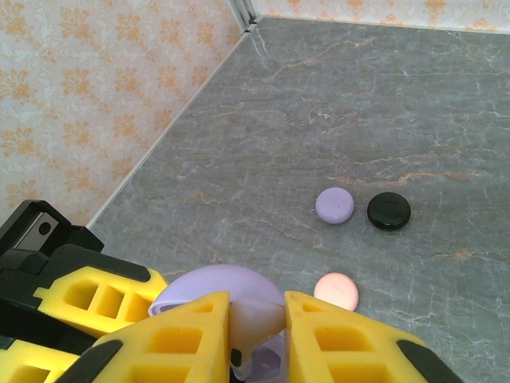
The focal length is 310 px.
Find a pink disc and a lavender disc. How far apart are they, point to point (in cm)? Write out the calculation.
Pink disc: at (336, 289), depth ≈ 34.9 cm
Lavender disc: at (335, 205), depth ≈ 40.1 cm
Offset across the image ≈ 9.2 cm
Depth offset = 40.1 - 34.9 = 5.2 cm
Total distance = sqrt(offset across the image^2 + depth offset^2) = sqrt(9.2^2 + 5.2^2) = 10.6 cm
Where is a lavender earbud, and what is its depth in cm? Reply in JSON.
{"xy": [261, 313], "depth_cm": 8.8}
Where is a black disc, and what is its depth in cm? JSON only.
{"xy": [389, 211], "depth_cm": 37.0}
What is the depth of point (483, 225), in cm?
34.2
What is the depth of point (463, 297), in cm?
31.7
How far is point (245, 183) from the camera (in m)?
0.50
